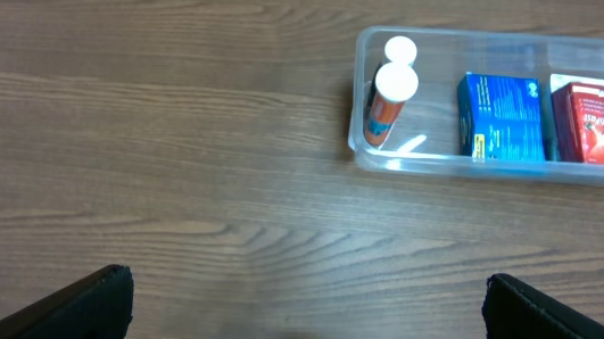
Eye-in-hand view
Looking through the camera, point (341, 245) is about 40.4 centimetres away.
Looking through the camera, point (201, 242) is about 40.6 centimetres away.
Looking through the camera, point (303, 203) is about 41.5 centimetres away.
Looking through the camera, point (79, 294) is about 7.6 centimetres away.
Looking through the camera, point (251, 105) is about 44.2 centimetres away.
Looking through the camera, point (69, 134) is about 43.5 centimetres away.
